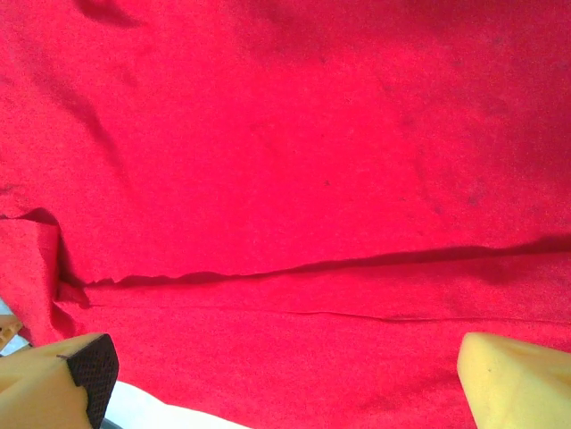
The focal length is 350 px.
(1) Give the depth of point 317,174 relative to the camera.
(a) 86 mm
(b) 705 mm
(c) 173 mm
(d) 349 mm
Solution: c
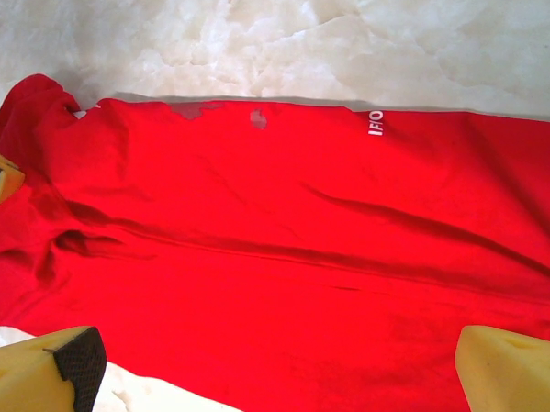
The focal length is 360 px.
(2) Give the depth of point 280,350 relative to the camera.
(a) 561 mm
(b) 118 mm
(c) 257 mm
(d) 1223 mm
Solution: c
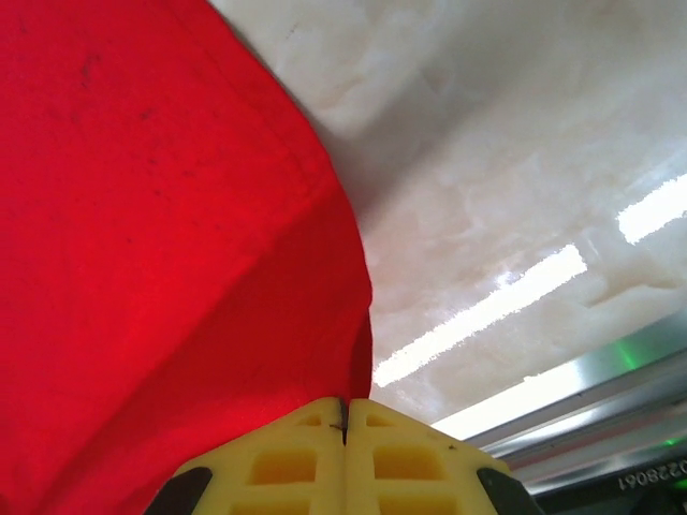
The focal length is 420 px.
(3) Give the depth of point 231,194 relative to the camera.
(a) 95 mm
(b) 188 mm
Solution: b
